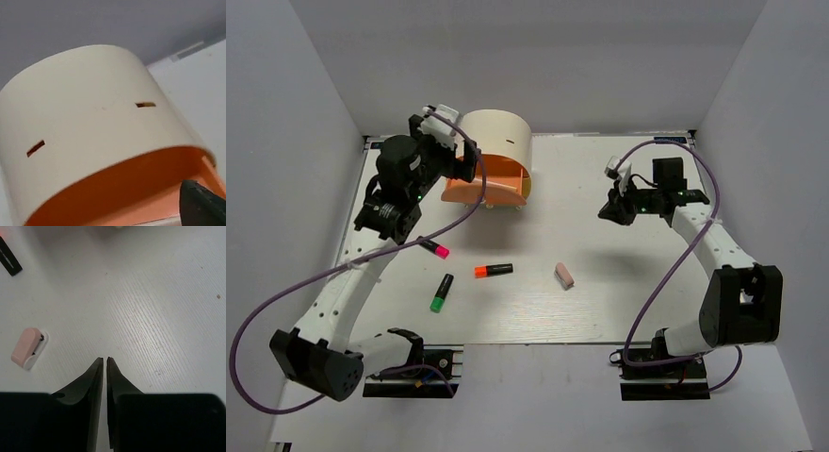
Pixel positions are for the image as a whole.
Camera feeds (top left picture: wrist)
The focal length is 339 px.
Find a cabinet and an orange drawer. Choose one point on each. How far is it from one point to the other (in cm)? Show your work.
Cabinet: pixel (86, 119), depth ≈ 31.4 cm
Orange drawer: pixel (77, 212), depth ≈ 33.7 cm
Gap across the image ≈ 9.1 cm
Depth gap = 33.7 − 31.4 = 2.3 cm
Total distance = √(gap across the image² + depth gap²) = √(9.1² + 2.3²) = 9.4 cm
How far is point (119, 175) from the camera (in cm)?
33.9
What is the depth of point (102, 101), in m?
0.325
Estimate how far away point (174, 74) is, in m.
0.673
